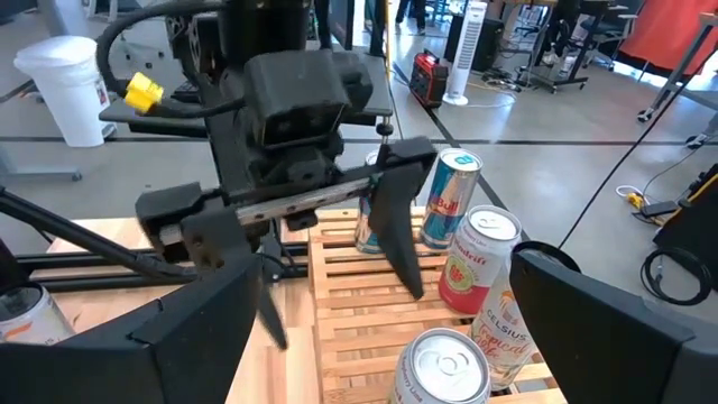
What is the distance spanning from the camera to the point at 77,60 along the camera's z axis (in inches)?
84.49

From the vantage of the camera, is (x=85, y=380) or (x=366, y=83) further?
(x=366, y=83)

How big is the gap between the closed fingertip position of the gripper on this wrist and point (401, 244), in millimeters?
106

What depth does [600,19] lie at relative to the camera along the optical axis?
13.388 ft

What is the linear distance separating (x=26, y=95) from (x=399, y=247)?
3.884m

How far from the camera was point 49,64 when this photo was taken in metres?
2.075

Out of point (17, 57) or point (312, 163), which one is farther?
point (17, 57)

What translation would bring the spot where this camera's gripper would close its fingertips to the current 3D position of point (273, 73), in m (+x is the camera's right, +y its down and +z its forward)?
(-0.050, -0.081, 0.065)

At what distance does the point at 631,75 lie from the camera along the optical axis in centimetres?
490.9

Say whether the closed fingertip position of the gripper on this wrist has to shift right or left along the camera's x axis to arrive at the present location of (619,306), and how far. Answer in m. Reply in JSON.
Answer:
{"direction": "right", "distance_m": 0.041}

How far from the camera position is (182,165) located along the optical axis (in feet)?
7.639

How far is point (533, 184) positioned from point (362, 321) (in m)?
2.491

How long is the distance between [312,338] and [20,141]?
9.466 feet

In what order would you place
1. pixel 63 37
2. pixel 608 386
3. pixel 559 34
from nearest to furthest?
1. pixel 608 386
2. pixel 63 37
3. pixel 559 34

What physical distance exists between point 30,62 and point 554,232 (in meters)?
3.204

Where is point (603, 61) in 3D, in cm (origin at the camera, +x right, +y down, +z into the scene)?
(349.3, -200.6, 507.2)

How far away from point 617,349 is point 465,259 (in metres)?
0.323

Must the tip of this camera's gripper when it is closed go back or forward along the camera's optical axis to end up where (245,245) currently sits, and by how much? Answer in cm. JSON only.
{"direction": "forward", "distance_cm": 8.2}

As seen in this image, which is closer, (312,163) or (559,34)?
(312,163)

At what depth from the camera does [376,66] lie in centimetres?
120.4

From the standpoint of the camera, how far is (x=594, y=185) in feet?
8.566

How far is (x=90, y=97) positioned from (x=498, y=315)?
2.779 metres

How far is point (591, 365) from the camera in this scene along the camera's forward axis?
3.00 inches

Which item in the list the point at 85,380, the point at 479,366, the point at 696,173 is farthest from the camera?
the point at 696,173

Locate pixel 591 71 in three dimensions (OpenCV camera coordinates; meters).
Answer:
(3.280, -1.833, 4.992)

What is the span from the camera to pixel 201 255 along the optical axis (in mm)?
193

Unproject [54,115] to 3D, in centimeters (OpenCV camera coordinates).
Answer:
(-190.6, -56.1, 228.0)
